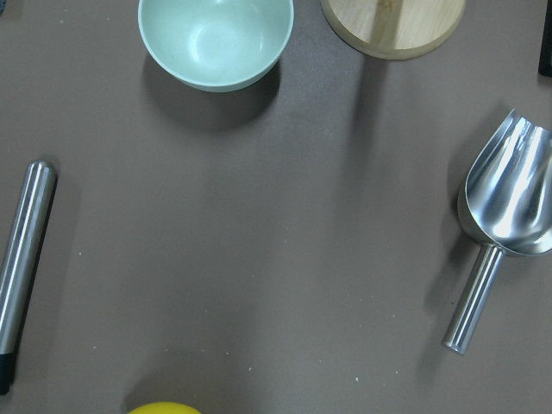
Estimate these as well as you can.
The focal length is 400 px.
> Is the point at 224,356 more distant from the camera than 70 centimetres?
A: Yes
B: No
B
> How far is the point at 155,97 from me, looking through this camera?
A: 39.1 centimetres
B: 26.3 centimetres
A
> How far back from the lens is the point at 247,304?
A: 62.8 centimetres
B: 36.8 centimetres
B
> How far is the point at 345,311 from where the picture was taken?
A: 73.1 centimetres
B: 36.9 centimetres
B
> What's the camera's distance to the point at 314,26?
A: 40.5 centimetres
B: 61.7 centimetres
A
